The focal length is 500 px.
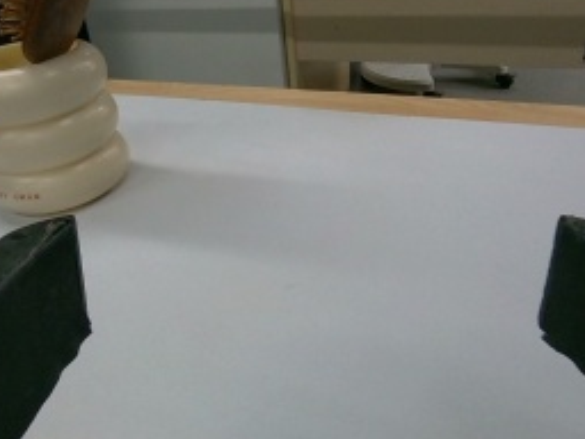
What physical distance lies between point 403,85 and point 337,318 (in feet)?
6.009

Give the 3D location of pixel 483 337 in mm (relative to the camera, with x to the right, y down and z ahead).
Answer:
(81, 50, 219)

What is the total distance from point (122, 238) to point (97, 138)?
0.074 m

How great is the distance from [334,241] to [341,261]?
0.062 feet

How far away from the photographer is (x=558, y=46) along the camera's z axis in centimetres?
126.6

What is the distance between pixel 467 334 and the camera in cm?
22.0

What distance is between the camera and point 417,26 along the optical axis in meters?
1.360

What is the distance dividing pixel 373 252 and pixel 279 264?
0.051 m

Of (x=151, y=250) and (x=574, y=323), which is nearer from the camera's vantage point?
(x=574, y=323)

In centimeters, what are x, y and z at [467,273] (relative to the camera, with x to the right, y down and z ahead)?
(8.7, 2.7, 25.3)

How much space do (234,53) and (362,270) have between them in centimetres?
144.3

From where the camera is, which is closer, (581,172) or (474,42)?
(581,172)

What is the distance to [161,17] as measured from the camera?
62.41 inches

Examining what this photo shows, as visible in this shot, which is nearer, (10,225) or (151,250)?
(151,250)

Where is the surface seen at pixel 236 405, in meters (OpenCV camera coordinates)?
(-0.023, 0.074, 0.200)

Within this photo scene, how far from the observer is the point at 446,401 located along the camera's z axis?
0.195 meters

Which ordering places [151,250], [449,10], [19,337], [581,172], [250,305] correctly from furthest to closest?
[449,10] → [581,172] → [151,250] → [250,305] → [19,337]

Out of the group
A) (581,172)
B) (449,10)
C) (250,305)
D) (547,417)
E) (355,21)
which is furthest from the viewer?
(355,21)

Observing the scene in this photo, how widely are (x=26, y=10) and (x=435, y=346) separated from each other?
0.275 meters

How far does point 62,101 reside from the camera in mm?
296

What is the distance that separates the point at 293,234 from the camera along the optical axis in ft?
0.960

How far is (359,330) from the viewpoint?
22.7 centimetres

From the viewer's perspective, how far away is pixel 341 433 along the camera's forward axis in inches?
7.36
